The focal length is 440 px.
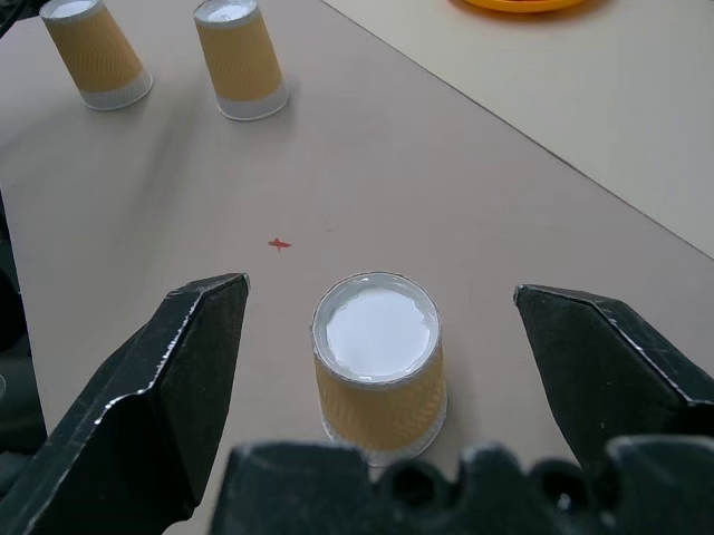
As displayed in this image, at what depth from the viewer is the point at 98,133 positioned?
0.40 meters

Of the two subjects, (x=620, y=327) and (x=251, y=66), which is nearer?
(x=620, y=327)

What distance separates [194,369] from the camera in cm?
6.8

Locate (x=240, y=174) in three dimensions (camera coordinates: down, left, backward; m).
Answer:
(-0.073, 0.090, -0.352)

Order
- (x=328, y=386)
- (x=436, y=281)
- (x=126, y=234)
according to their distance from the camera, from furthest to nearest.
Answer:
(x=126, y=234)
(x=436, y=281)
(x=328, y=386)

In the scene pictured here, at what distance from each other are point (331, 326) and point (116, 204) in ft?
0.82

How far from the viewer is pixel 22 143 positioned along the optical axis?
0.40 metres

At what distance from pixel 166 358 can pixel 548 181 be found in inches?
12.51

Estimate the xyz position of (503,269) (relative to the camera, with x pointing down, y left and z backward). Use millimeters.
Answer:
(2, -94, -277)

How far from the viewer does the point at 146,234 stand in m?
0.32

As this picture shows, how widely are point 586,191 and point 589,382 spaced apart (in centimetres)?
27.8

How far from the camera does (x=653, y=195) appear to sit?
304 mm

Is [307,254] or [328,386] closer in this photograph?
[328,386]

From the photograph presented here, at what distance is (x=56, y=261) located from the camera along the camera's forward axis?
31.1 centimetres

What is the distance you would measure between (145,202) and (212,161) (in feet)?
0.21

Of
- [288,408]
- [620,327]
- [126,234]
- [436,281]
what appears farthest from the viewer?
[126,234]

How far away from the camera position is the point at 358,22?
1.634 feet

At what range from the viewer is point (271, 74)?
0.38 meters

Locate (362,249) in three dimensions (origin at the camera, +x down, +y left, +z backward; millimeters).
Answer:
(-11, -5, -296)

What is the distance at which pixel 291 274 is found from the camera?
0.29m

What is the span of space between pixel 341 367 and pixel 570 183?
24.2cm

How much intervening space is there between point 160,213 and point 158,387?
0.30 m

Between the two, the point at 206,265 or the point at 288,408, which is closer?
the point at 288,408
